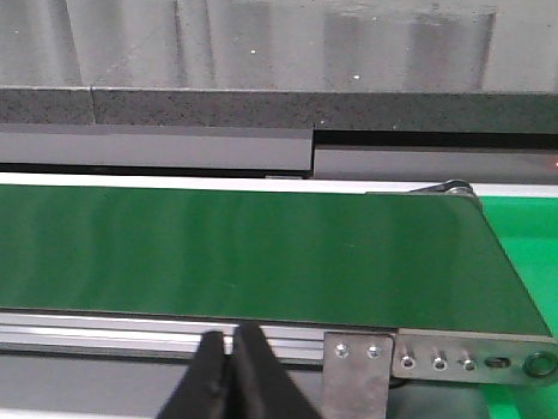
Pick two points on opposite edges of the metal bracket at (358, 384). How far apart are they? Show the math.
Actual size ≈ 3.2 cm
Edge pixels: (323, 382), (388, 386)
Size in pixels = sqrt((388 - 323)^2 + (386 - 382)^2) = 65 px
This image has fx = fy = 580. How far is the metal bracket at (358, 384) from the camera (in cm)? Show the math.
Depth = focal length * actual size / size in pixels = 580 * 3.2 / 65 = 28.6 cm
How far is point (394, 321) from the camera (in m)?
0.288
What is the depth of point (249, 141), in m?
0.587
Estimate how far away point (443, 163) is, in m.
0.575
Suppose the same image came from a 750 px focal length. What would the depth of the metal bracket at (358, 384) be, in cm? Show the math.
Depth = focal length * actual size / size in pixels = 750 * 3.2 / 65 = 36.9 cm
